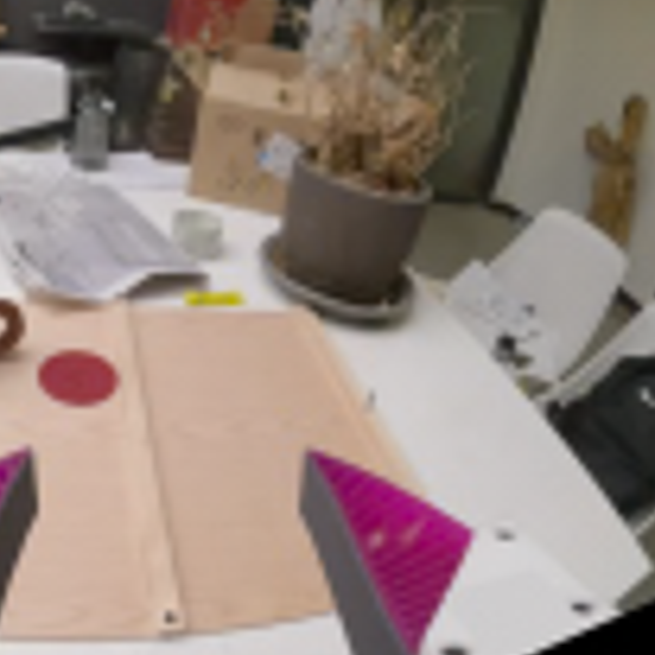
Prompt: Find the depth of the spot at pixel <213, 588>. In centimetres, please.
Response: Close to 42.8 cm.

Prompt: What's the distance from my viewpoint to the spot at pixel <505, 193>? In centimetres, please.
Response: 442.4 cm from the camera.

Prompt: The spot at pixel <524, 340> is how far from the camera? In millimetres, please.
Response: The camera is 1492 mm from the spot at pixel <524, 340>.

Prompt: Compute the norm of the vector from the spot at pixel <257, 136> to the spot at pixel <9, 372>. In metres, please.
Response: Straight line: 0.689 m.

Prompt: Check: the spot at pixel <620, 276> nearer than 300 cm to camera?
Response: Yes.

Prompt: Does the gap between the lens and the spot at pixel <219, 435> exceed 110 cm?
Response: No.

